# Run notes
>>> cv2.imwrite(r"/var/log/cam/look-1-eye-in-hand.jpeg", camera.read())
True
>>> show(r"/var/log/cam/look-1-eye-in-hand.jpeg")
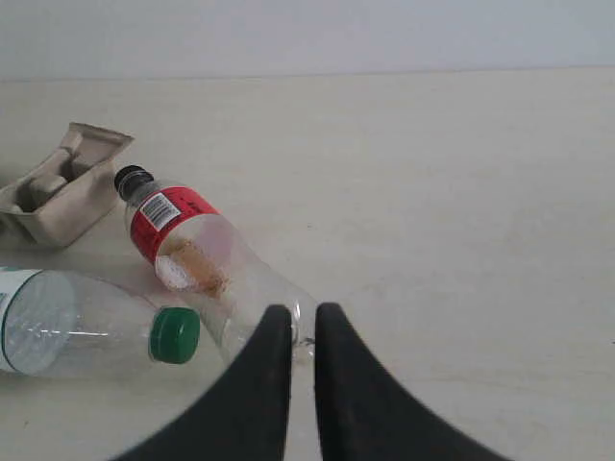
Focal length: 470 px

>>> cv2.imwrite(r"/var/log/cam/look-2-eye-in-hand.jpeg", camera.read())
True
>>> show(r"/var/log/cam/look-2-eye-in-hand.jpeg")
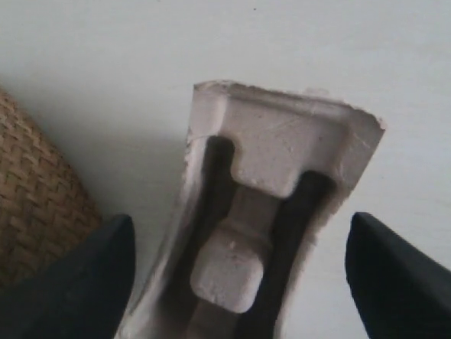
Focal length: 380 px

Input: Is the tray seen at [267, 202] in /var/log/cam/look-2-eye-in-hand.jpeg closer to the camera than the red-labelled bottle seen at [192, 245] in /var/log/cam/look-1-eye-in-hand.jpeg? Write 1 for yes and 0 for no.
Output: 1
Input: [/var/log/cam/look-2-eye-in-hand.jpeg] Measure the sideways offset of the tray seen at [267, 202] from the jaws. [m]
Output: right 0.010 m
